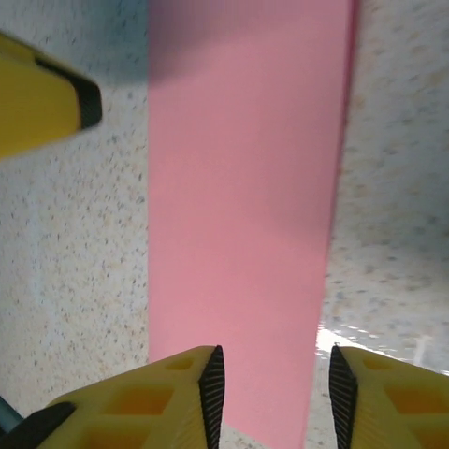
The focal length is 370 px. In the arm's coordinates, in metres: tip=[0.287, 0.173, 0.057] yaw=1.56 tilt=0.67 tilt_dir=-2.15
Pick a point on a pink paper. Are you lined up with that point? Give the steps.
Pink paper: at (248, 75)
Where the gripper would land if lowered vertically: (352, 308)
Gap right in the picture: about -0.045 m
Gap up in the picture: about 0.089 m
Picture right, in the arm's axes = (cos(yaw), sin(yaw)) = (cos(1.56), sin(1.56)) = (0.011, 1.000)
Picture up, in the arm's axes = (-sin(yaw), cos(yaw)) = (-1.000, 0.011)
Move = gap right * picture right + gap up * picture up = -0.045 * (0.011, 1.000) + 0.089 * (-1.000, 0.011) = (-0.089, -0.044) m
Goal = tip + move = (0.287, 0.173) + (-0.089, -0.044) = (0.198, 0.129) m
Distance to move = sqrt((-0.089)^2 + (-0.044)^2) = 0.099 m
Lined up (within 0.02 m)? 0.099 >= 0.02, so no
